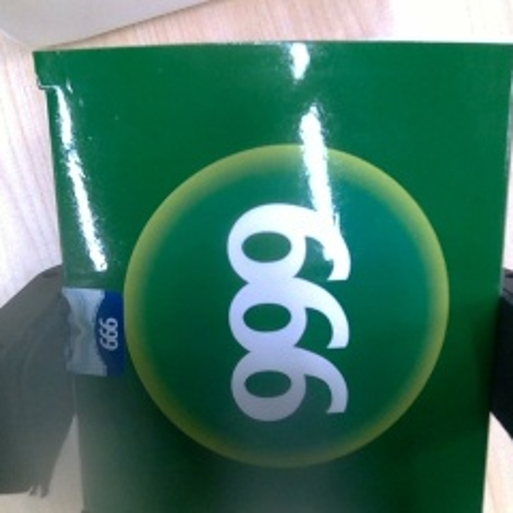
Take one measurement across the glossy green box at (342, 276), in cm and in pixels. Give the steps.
Physical size ≈ 7.4 cm
Edges: (66, 278), (498, 276)
Size in pixels = √((498 − 66)² + (278 − 276)²) = 432 px
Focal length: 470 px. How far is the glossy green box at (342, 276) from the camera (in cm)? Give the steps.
Depth = focal length × physical size / size in pixels = 470 × 7.4 / 432 = 8.1 cm
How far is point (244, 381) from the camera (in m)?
0.080
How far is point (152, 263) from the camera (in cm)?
7.8
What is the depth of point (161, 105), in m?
0.074
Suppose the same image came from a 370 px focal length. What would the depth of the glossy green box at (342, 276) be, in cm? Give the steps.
Depth = focal length × physical size / size in pixels = 370 × 7.4 / 432 = 6.3 cm
